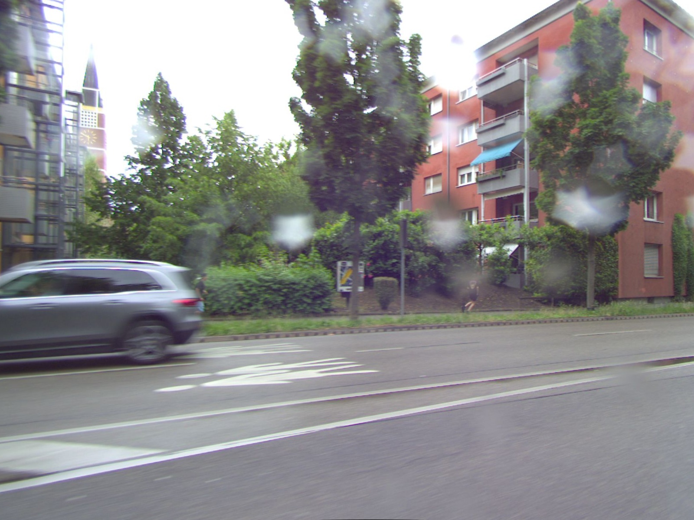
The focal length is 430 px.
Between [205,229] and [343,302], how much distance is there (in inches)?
382

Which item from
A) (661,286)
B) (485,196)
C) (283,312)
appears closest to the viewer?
(283,312)

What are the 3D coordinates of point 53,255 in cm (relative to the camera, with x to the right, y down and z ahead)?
(-1252, -16, 1910)

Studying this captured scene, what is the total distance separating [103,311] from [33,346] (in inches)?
38.5

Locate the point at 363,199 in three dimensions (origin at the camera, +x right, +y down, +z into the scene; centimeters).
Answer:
(46, -161, 1183)

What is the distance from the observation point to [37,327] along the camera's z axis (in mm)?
6642

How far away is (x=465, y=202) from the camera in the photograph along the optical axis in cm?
2769

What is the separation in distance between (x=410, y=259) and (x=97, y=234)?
23394 mm

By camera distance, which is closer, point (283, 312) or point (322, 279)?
point (283, 312)

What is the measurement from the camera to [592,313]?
14.9 metres

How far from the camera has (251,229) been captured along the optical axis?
81.3ft

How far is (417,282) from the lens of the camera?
57.7ft

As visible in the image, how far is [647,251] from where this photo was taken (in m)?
21.3

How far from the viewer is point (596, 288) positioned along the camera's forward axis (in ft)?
62.8

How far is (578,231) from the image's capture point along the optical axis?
53.6 feet

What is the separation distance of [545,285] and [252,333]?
14.2 m

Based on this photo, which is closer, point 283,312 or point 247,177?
point 283,312

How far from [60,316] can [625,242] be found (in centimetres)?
2206

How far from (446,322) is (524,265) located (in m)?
8.88

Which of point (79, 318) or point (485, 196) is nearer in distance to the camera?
point (79, 318)

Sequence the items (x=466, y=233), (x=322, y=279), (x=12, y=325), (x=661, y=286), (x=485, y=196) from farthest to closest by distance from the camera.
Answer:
1. (x=485, y=196)
2. (x=661, y=286)
3. (x=466, y=233)
4. (x=322, y=279)
5. (x=12, y=325)

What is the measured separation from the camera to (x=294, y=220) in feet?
86.2

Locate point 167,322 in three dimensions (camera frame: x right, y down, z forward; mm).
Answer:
(-2971, 996, 7296)
